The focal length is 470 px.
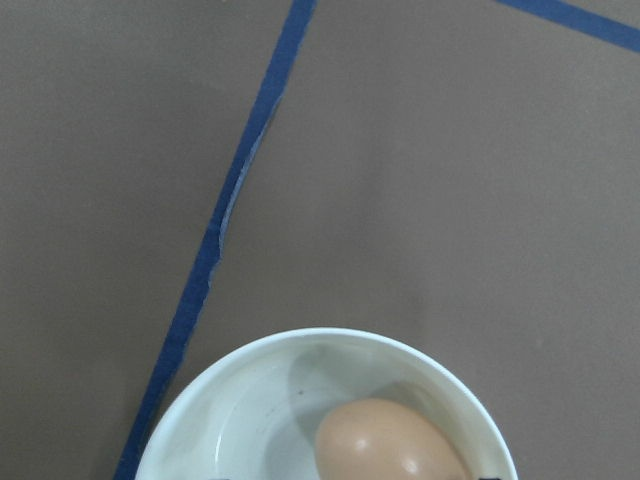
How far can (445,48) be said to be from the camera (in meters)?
0.201

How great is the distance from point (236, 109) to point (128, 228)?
0.068 m

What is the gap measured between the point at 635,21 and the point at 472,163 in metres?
0.097

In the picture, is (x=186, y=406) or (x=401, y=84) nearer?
(x=186, y=406)

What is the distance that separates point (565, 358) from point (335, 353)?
0.317 feet

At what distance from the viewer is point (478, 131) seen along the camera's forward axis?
0.651ft

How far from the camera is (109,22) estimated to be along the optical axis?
0.200m

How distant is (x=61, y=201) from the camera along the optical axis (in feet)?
0.640

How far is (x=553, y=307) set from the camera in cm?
19.4

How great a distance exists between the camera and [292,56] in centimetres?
19.9

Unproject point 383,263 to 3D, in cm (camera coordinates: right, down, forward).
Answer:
(2.6, 0.9, 19.5)

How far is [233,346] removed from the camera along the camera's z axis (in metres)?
0.192

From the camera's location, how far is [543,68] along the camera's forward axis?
0.200 m

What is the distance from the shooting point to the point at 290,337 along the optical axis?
0.532 ft

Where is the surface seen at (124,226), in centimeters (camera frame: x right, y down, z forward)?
(-8.2, -0.7, 19.5)

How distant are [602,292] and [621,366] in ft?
0.104

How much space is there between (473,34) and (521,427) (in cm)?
16.7

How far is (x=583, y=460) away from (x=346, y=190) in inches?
5.84

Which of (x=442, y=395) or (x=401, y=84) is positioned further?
(x=401, y=84)

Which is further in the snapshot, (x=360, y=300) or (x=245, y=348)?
(x=360, y=300)

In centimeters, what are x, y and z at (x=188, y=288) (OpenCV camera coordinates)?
(-5.5, 1.9, 19.4)
